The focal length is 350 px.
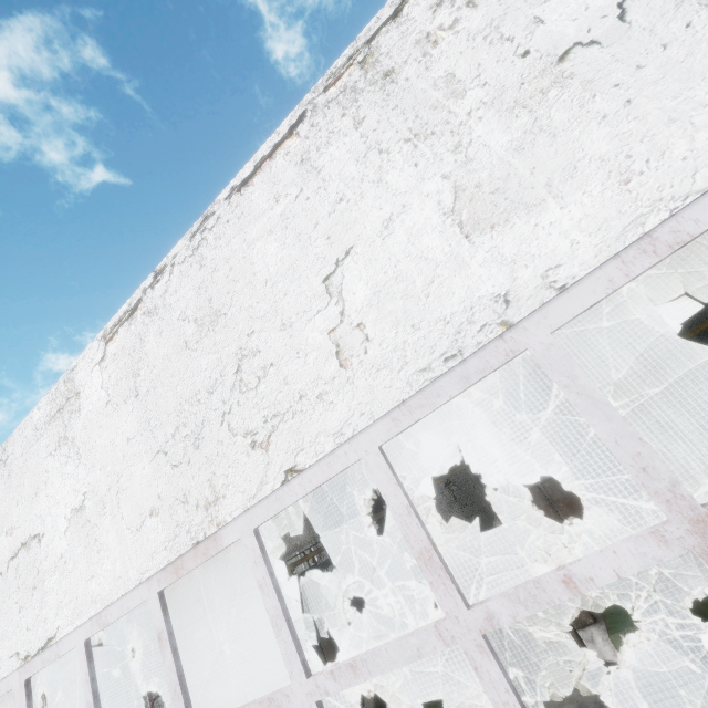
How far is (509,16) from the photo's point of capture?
2.40m

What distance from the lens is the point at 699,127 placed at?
182cm

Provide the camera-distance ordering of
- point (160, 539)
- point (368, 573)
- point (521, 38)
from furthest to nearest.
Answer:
point (368, 573), point (160, 539), point (521, 38)

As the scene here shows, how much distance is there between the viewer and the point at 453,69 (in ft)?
8.35

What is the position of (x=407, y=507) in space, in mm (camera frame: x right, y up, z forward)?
(346, -987, 2281)

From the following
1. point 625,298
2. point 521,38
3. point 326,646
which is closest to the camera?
point 521,38

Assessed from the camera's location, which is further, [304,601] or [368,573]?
[368,573]

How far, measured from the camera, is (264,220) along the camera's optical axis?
323 centimetres

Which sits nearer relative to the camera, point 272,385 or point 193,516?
point 272,385

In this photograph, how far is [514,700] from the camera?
1.87 meters

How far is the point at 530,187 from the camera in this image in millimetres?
2174

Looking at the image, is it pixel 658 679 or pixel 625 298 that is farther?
pixel 625 298

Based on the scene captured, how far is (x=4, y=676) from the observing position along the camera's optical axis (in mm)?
4184

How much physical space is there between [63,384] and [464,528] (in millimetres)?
19327

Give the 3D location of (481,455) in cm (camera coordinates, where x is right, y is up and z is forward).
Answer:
(280, -222, 776)

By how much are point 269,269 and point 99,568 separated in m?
3.53

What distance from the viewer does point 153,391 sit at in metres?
3.64

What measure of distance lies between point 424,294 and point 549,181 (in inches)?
38.6

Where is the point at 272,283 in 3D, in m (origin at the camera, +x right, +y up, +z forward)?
(-0.71, 0.61, 3.07)

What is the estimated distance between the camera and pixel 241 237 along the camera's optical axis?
11.0 ft

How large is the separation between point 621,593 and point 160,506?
7.99 meters

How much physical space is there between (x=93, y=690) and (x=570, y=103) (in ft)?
20.8

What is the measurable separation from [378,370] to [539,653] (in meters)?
10.4
